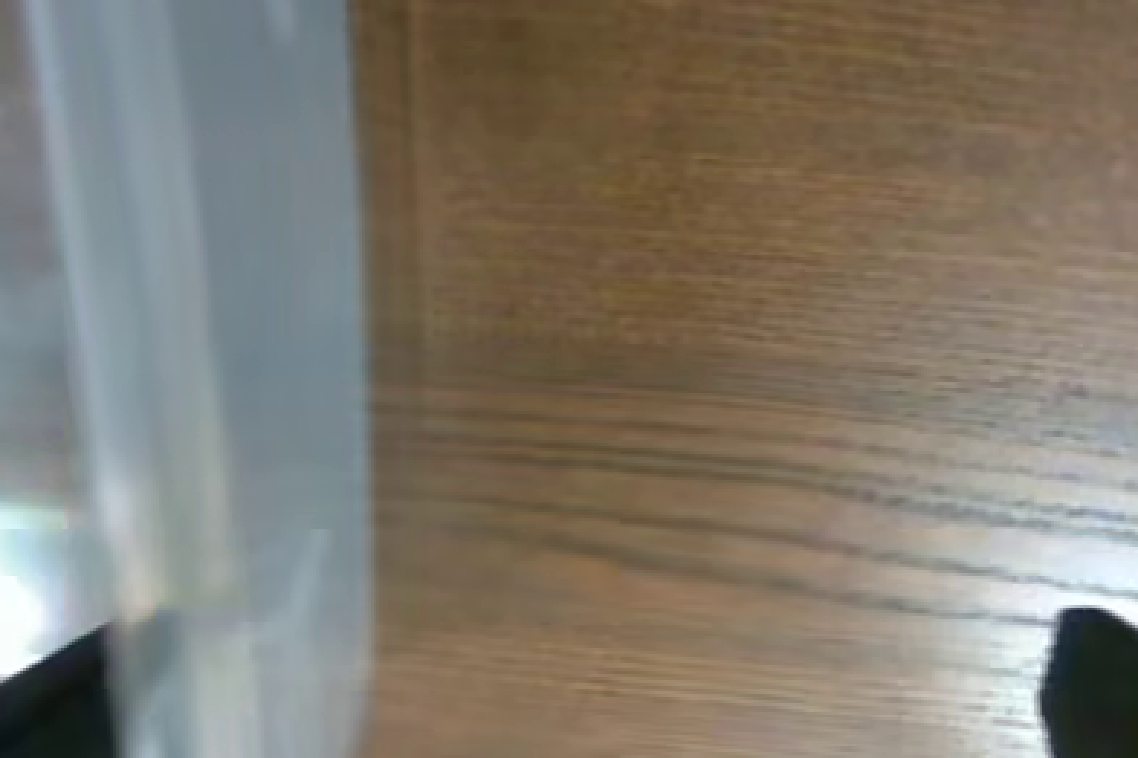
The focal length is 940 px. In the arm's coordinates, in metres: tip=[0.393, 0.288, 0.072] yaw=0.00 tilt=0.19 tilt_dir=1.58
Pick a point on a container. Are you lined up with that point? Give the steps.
Container: at (30, 429)
Where the gripper would land: (614, 388)
Offset right in the image ≈ -0.112 m
Offset up in the image ≈ -0.010 m
Image right, in the arm's axes = (cos(yaw), sin(yaw)) = (cos(0.00), sin(0.00)) = (1.000, 0.000)
Image up, in the arm's axes = (-sin(yaw), cos(yaw)) = (0.000, 1.000)
Move = offset right × image right + offset up × image up = -0.112 × (1.000, 0.000) + (-0.010) × (0.000, 1.000) = (-0.112, -0.010) m
New position = tip + move = (0.393, 0.288) + (-0.112, -0.010) = (0.281, 0.278) m
Distance to move = √((-0.112)² + (-0.010)²) = 0.112 m
Lined up (within 0.02 m)? 0.112 ≥ 0.02, so no
